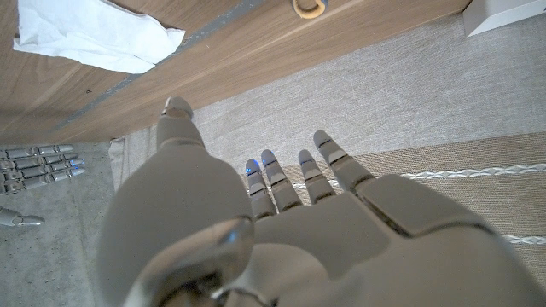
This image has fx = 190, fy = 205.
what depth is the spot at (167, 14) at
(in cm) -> 23.3
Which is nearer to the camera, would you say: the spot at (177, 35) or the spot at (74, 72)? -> spot at (177, 35)
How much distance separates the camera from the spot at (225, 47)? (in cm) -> 32.3
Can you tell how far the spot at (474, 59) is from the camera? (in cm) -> 33.6
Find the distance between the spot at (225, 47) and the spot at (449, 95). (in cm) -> 41.6
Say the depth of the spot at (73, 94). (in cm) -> 39.4
